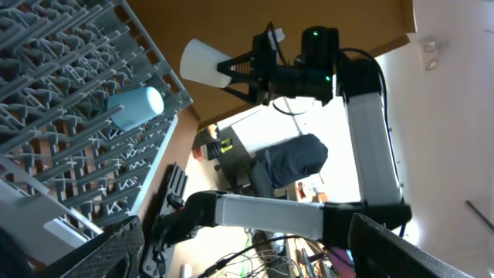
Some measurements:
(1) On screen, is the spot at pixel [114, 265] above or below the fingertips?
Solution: below
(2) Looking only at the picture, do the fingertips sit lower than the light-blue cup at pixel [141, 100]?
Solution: yes
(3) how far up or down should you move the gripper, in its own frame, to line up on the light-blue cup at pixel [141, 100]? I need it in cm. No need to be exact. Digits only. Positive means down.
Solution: 7
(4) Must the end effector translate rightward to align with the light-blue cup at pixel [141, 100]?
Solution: no
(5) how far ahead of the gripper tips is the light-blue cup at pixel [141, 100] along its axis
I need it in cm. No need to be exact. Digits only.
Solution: 39
